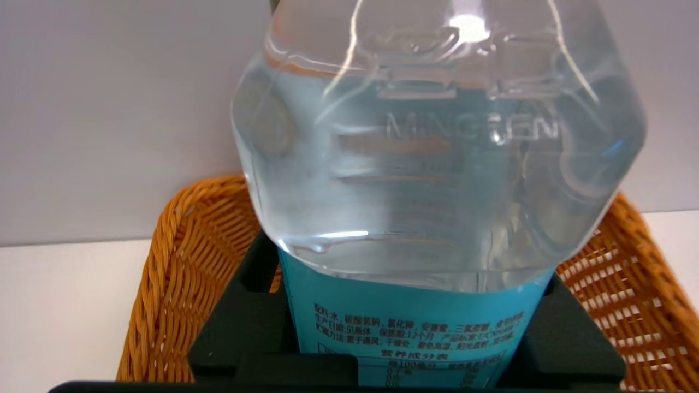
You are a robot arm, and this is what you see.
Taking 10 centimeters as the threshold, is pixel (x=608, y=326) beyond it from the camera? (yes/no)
yes

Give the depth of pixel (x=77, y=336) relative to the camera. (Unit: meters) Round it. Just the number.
0.26

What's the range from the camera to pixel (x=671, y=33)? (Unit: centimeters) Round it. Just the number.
20

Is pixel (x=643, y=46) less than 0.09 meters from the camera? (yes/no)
no

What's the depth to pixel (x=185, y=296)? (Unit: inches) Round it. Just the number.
8

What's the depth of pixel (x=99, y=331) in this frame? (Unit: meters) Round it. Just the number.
0.26

